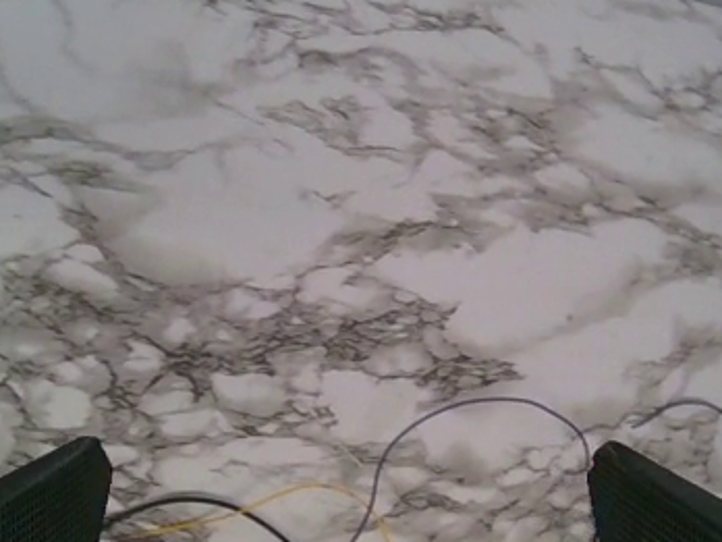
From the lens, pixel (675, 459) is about 49 centimeters away.
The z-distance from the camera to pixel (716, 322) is 55 centimeters.
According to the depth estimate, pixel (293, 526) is 40 centimeters from the camera.
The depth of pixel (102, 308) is 41 centimeters.
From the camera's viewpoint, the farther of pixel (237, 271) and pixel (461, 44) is pixel (461, 44).
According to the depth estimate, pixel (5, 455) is 36 centimeters from the camera.
